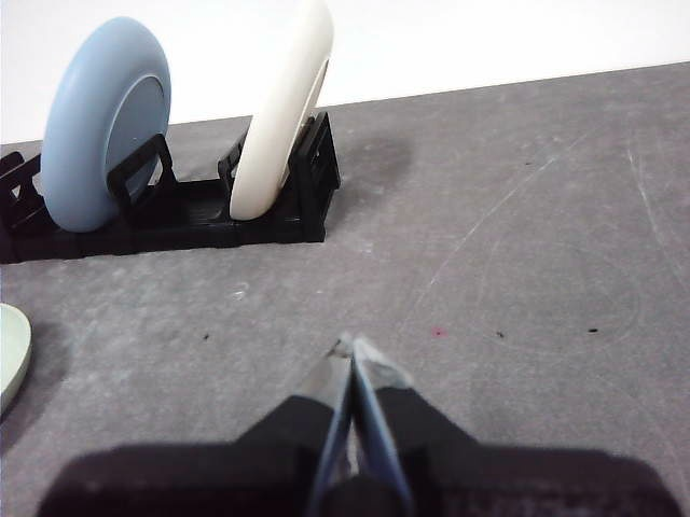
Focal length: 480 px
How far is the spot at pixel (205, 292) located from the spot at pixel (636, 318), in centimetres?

29.9 cm

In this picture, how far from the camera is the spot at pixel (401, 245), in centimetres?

39.6 cm

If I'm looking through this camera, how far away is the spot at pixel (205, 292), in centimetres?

38.2 cm

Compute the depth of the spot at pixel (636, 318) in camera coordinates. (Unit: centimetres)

29.0 cm

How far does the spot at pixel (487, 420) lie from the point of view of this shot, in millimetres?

249 mm

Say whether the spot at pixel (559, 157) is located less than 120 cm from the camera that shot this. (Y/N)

Y

